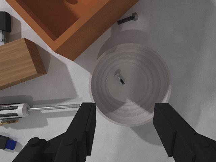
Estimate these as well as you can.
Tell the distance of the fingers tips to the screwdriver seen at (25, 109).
roughly 6.2 inches
